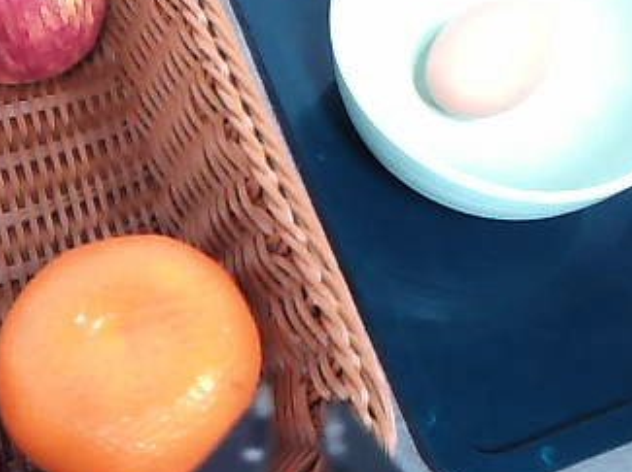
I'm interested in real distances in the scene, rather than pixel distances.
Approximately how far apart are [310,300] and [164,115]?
0.101 m

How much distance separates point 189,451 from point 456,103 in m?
0.188

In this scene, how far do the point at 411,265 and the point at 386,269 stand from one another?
0.010 meters

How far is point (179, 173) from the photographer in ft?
1.040

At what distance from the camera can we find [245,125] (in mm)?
288

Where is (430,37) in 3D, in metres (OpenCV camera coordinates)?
(0.049, -0.084, 0.374)

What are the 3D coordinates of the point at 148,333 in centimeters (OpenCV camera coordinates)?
(-4.6, 2.7, 24.2)

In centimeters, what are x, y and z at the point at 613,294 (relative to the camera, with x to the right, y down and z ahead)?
(11.6, 2.3, 34.8)

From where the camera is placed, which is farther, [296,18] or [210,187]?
[296,18]

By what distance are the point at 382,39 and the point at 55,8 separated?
0.129m

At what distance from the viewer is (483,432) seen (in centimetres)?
31.6

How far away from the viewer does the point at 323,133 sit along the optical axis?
362mm

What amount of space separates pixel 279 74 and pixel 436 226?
0.092 meters

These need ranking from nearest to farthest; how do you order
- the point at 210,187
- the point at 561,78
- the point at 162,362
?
the point at 162,362, the point at 210,187, the point at 561,78

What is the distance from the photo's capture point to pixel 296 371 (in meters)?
0.270

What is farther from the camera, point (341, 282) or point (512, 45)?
point (512, 45)

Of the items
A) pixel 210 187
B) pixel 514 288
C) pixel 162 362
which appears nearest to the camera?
pixel 162 362

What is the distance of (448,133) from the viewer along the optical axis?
364mm

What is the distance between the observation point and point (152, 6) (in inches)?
12.74

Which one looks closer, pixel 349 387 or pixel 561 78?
pixel 349 387

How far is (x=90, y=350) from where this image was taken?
0.240 meters

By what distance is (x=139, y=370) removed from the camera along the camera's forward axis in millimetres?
238

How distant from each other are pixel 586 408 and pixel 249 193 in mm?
148
